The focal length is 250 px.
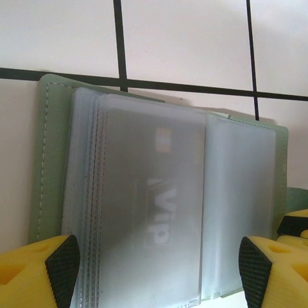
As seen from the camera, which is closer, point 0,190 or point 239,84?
point 0,190

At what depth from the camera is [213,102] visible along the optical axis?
0.492ft

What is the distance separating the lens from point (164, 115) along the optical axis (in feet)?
0.39

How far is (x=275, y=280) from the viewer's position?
0.07 m

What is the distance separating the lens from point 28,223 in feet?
0.31

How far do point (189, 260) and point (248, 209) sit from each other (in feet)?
0.17

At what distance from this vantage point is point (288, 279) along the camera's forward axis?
2.43 inches

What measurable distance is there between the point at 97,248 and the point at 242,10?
170 millimetres

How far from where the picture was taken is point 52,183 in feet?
0.32

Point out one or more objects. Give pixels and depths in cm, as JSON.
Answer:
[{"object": "sleeved VIP card", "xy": [156, 212], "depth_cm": 11.4}, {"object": "card holder", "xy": [44, 161], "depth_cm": 9.7}]

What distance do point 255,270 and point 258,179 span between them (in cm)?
8.7

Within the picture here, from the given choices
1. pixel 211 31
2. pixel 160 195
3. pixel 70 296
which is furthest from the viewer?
pixel 211 31

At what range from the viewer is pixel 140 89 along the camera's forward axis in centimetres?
12.3

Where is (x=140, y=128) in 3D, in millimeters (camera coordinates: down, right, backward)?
(-11, -6, -111)

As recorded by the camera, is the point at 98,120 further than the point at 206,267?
No

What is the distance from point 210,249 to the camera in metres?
0.13

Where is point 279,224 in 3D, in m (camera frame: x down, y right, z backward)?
(0.048, 0.087, -0.173)
